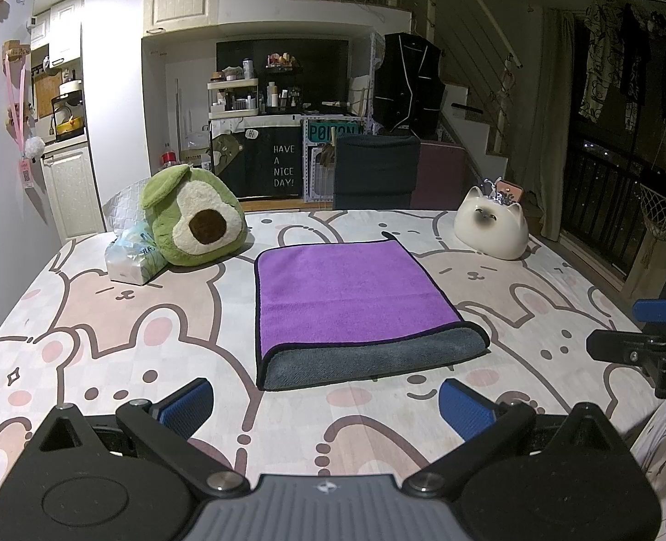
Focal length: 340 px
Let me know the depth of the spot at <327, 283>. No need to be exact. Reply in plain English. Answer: As far as I can tell, the spot at <327, 283> is 55 centimetres from the camera.
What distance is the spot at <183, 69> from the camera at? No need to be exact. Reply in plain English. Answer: Measured from the camera, the spot at <183, 69> is 207 centimetres away.
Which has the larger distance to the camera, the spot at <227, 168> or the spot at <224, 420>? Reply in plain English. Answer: In this photo, of the spot at <227, 168> and the spot at <224, 420>, the more distant one is the spot at <227, 168>.
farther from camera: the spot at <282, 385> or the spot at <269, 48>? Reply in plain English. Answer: Comparing the spot at <269, 48> and the spot at <282, 385>, the more distant object is the spot at <269, 48>.
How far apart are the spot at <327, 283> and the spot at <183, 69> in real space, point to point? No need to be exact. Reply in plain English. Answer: The spot at <183, 69> lies at a distance from the spot at <327, 283> of about 242 centimetres.
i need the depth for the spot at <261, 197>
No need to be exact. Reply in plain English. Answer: Along the camera's viewing axis, the spot at <261, 197> is 234 centimetres out.
